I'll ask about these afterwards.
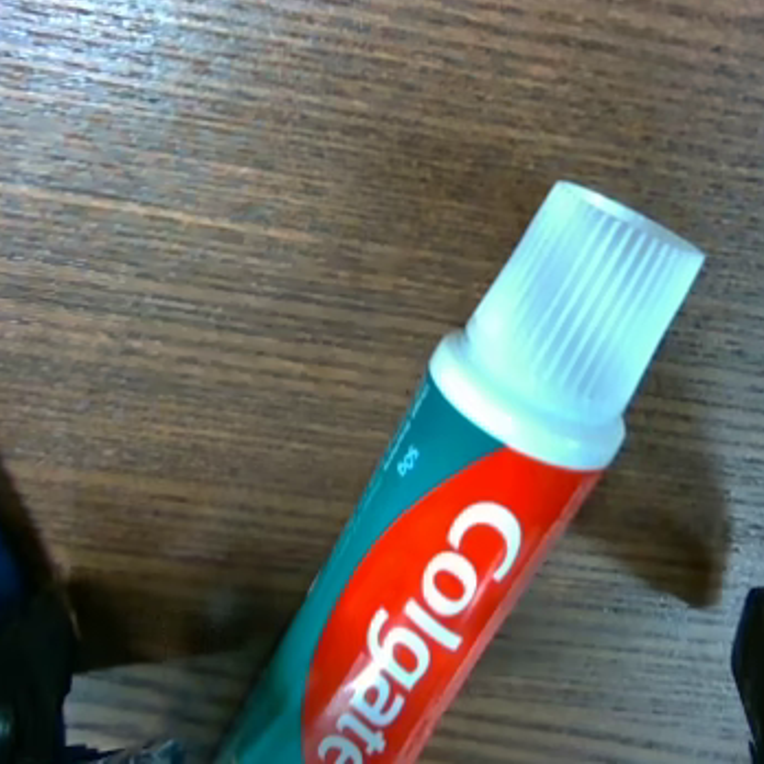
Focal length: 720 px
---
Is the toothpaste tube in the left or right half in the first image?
right
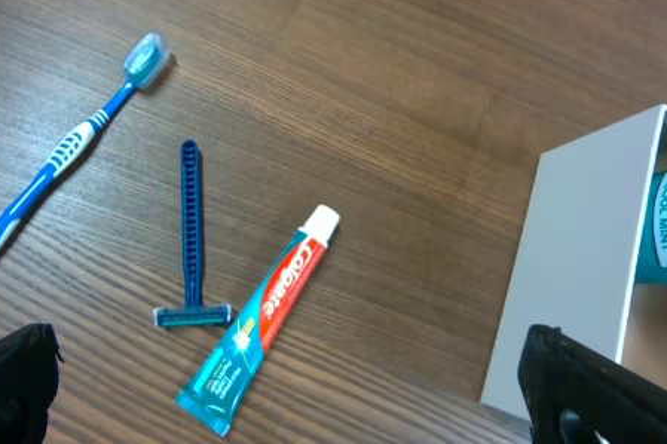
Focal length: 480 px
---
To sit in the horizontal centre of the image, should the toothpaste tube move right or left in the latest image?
right
